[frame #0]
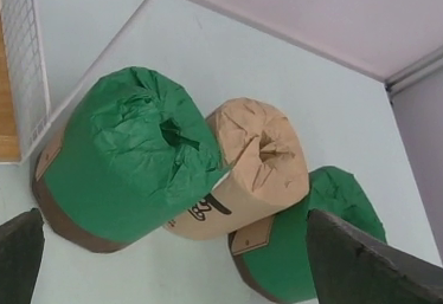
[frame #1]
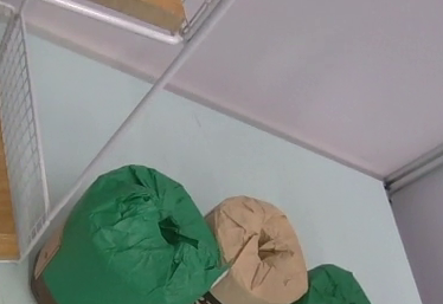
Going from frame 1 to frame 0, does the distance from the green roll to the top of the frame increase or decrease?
decrease
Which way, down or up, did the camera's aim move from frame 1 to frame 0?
down
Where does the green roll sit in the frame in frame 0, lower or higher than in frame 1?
higher
